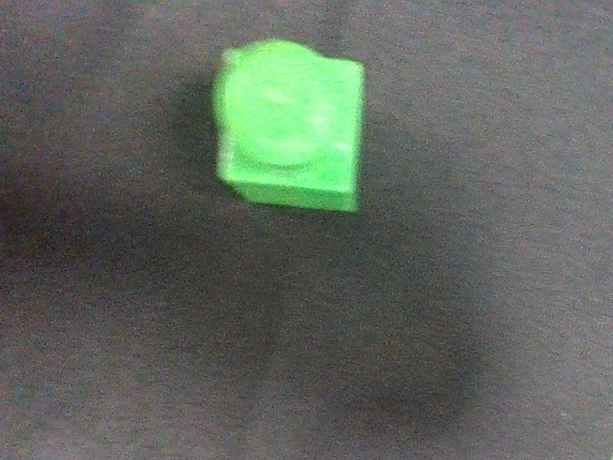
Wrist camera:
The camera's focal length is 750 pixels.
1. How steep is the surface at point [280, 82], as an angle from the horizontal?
approx. 5 deg
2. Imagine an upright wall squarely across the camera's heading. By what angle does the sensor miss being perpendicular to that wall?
approx. 7 deg
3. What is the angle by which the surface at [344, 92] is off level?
approx. 41 deg
